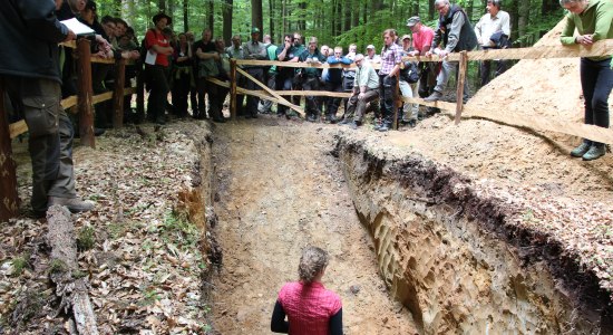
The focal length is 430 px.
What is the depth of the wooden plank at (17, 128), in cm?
451.6
